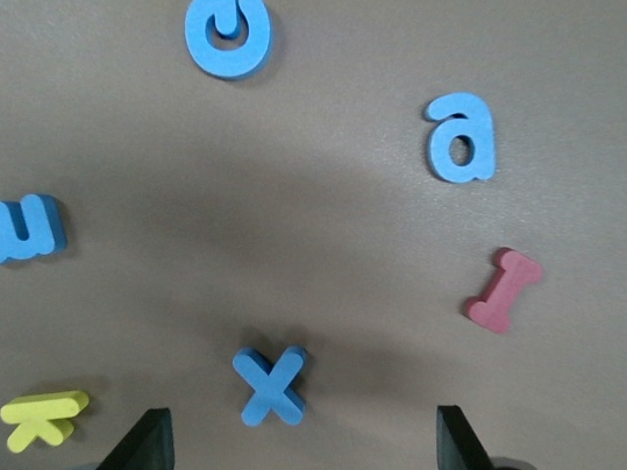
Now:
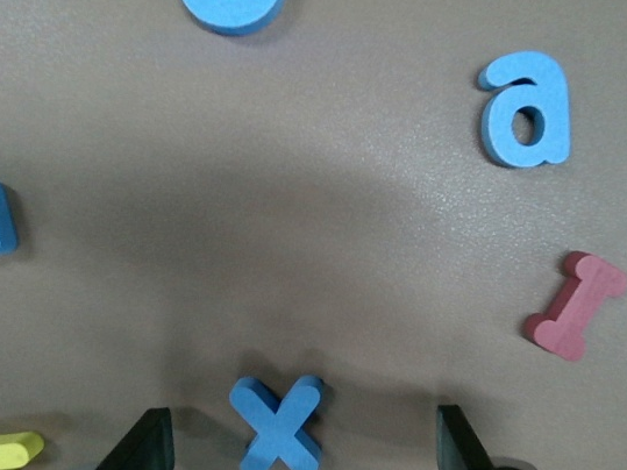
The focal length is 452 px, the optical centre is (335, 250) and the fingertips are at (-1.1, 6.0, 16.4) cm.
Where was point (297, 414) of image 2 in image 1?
[285, 375]
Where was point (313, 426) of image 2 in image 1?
[298, 384]
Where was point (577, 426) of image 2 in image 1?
[507, 385]
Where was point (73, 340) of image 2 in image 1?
[110, 319]
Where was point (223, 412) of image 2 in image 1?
[229, 373]
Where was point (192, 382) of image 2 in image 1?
[203, 350]
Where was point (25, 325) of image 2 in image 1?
[73, 307]
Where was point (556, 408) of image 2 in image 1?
[490, 371]
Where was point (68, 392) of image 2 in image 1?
[107, 360]
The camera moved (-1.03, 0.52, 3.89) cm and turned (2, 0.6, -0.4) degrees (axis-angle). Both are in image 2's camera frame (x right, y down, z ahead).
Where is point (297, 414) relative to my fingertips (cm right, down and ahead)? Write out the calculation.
In image 1: (285, 375)
Lens distortion: small
Without the rotation = (285, 375) rotated by (-2, -0.6, 0.4) degrees = (279, 392)
Shift in y = 392 − 414 = -22 px
Pixels from centre = 392 − 250 = 142 px
Depth = (focal length × move down − pixels from centre × move ahead) / shift = (452 × 0.52 − 142 × 3.89) / (-22) = (235.04 − 552.38) / (-22) = -317.34 / (-22) = 14.4 cm
Right of the camera = (x − centre x) × depth / focal length = (297 − 335) × 14.4 / 452 = -1.2 cm
Down from the camera = (y − centre y) × depth / focal length = (414 − 250) × 14.4 / 452 = 5.2 cm
From the fingertips = (right, down, depth) − fingertips = (-1.2, 5.2, 14.4) − (-1.1, 6.0, 16.4) = (-0.1, -0.8, -2.0) cm
If I closed now, would that point be between the fingertips? yes
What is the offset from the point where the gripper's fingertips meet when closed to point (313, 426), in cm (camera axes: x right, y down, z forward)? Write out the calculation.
In image 1: (298, 384)
Lens distortion: small
Without the rotation = (298, 384) rotated by (-2, -0.6, 0.4) degrees = (292, 401)
Shift in y = 401 − 426 = -25 px
Pixels from centre = 401 − 250 = 151 px
Depth = (focal length × move down − pixels from centre × move ahead) / shift = (452 × 0.52 − 151 × 3.89) / (-25) = (235.04 − 587.39) / (-25) = -352.35 / (-25) = 14.1 cm
Right of the camera = (x − centre x) × depth / focal length = (313 − 335) × 14.1 / 452 = -0.7 cm
Down from the camera = (y − centre y) × depth / focal length = (426 − 250) × 14.1 / 452 = 5.5 cm
From the fingertips = (right, down, depth) − fingertips = (-0.7, 5.5, 14.1) − (-1.1, 6.0, 16.4) = (0.4, -0.5, -2.3) cm
If I closed now, would that point be between the fingertips? yes
